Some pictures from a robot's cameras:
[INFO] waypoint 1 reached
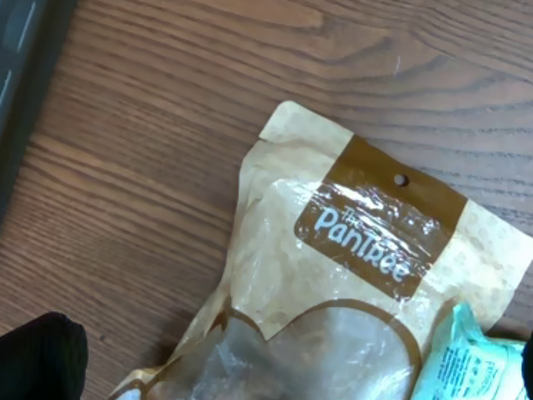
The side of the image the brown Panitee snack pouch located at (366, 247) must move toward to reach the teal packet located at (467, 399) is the right.
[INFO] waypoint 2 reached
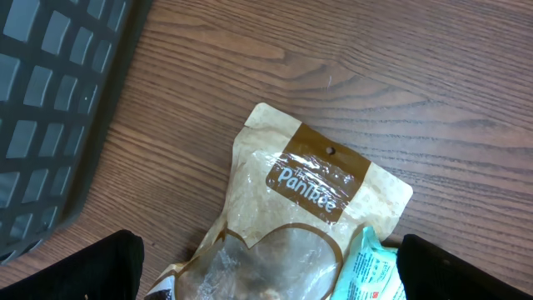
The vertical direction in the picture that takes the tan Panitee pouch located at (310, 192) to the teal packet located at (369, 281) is down.
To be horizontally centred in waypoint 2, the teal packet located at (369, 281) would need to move left.
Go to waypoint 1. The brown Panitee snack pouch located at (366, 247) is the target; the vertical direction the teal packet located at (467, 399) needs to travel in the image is up.
